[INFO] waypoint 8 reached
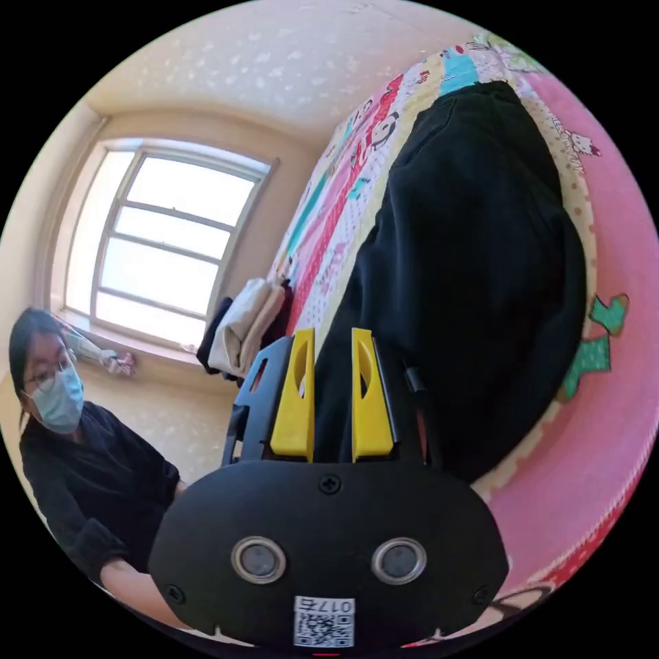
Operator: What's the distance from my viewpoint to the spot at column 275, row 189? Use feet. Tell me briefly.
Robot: Its depth is about 4.1 ft.
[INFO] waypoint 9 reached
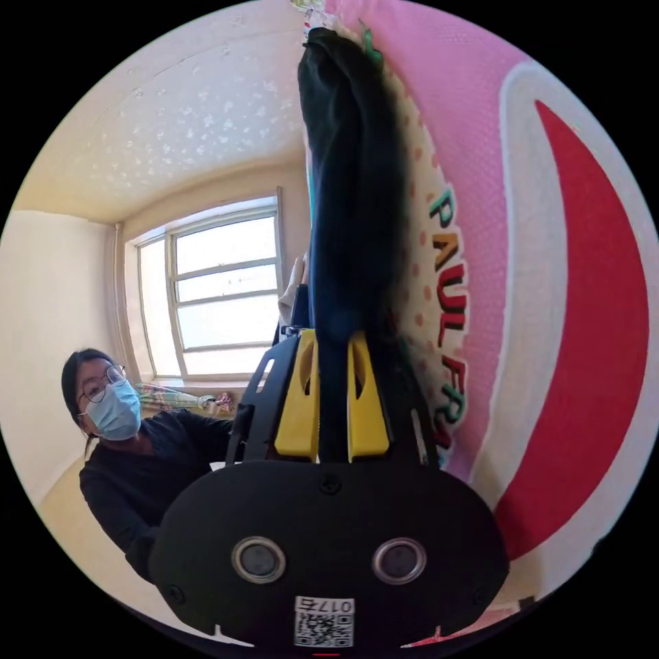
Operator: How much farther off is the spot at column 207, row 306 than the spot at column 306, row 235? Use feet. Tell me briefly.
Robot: My estimate is 1.1 ft.
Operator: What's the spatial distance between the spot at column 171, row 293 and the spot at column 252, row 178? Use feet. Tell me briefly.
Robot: ~5.1 ft
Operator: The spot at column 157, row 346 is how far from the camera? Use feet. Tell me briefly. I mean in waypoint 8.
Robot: Approximately 4.8 ft.
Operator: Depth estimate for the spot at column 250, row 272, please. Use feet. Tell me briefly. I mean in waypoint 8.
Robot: Somewhere near 4.8 ft.
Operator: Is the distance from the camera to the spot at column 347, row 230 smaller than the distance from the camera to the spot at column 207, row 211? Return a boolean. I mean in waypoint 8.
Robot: true
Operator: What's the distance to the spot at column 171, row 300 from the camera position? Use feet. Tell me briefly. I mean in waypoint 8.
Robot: Maybe 4.8 ft.
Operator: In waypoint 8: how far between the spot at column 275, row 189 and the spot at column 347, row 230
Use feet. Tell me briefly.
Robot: I'd say 4.6 ft.
